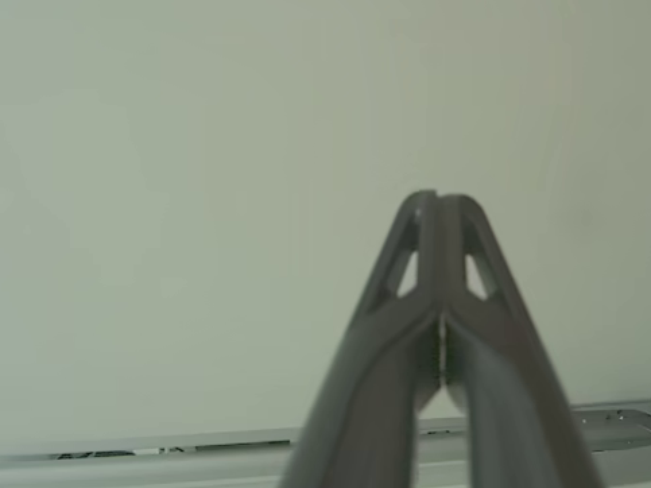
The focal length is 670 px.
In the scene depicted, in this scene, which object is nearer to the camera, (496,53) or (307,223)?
(496,53)

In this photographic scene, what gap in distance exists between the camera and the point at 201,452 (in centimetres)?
94.2

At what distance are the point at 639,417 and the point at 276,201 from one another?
601mm

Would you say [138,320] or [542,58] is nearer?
[542,58]

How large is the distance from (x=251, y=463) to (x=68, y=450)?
27.1cm

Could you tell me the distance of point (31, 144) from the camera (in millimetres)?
689

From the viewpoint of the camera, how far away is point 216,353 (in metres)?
0.865

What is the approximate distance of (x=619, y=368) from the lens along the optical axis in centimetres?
88.3

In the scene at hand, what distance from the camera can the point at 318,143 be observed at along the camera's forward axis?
68.8 centimetres

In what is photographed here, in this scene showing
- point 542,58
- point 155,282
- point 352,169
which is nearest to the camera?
point 542,58

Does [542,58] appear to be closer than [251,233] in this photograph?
Yes

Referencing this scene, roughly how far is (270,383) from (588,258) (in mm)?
432

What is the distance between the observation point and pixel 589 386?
35.53 inches

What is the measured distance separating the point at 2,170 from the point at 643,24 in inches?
25.95

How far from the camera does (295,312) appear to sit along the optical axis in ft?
2.704

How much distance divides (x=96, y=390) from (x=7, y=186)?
30.8cm

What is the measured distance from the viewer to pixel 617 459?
2.642 ft

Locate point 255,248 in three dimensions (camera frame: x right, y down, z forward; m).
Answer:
(-0.076, 0.004, 0.767)

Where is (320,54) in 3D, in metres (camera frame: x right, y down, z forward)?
(-0.005, -0.183, 0.630)

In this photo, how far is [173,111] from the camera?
666 mm

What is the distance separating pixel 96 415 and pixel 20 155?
39.0 centimetres

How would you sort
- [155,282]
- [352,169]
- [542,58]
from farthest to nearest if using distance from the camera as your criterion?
[155,282]
[352,169]
[542,58]

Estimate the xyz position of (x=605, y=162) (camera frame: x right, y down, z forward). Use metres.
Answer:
(0.308, -0.087, 0.690)
